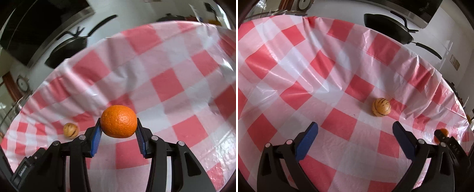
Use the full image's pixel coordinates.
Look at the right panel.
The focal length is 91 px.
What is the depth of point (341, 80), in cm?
21.8
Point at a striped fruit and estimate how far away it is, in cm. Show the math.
Position in the image: (381, 107)
Edge pixels: (380, 97), (381, 117)
Apparent span = sqrt((381 - 380)^2 + (117 - 97)^2) = 20 px
Actual span: about 4.4 cm
Depth = focal length * actual span / apparent span = 91 * 4.4 / 20 = 20.0 cm
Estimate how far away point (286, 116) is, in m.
0.125
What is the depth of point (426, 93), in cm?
17.2
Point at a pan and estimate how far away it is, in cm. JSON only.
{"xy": [387, 28], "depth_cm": 31.3}
